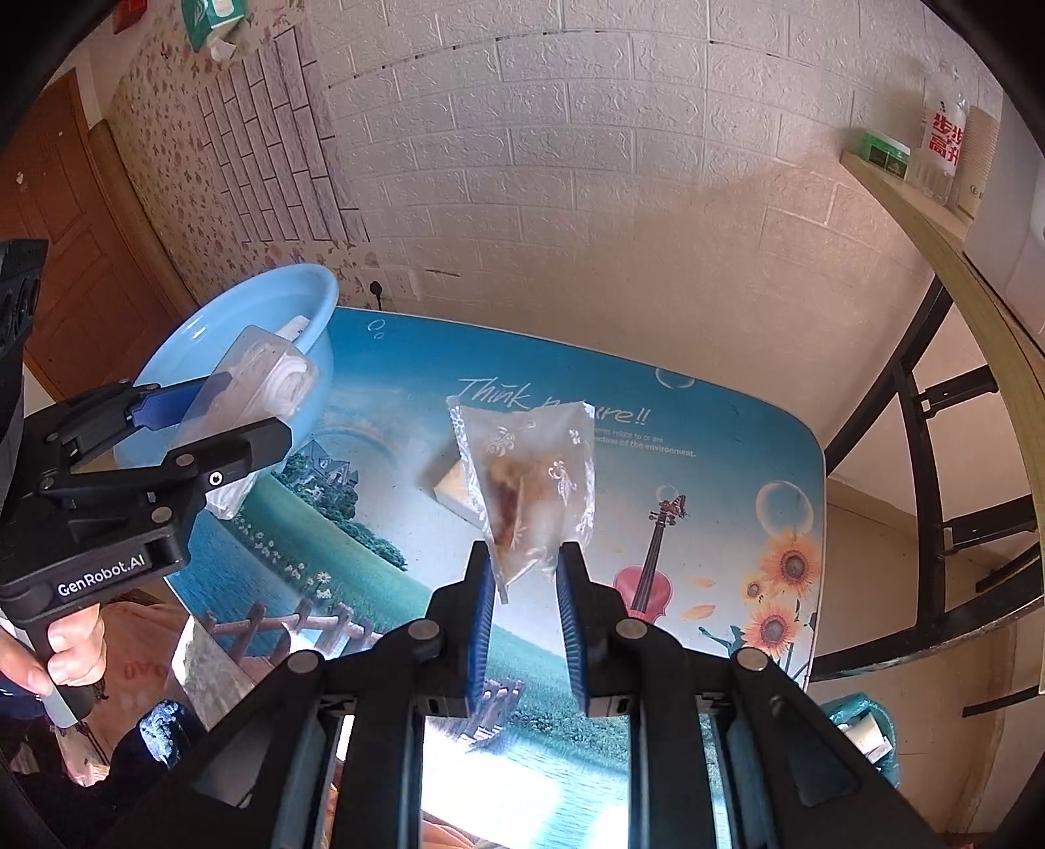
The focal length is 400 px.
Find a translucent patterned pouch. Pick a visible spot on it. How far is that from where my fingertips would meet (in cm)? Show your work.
Where the fingertips would meet: pixel (526, 557), depth ≈ 12.9 cm
Translucent patterned pouch: pixel (528, 464), depth ≈ 16.0 cm
Ahead = object depth − fingertip depth = 16.0 − 12.9 = 3.1 cm
Right of the fingertips ≈ 0.1 cm
Down from the fingertips ≈ -3.0 cm
Straight-line distance = √(ahead² + right² + down²) = √(3.1² + 0.1² + (-3.0)²) = 4.3 cm
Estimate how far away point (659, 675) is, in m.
0.061
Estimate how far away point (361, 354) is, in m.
0.385
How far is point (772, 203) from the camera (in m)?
0.419
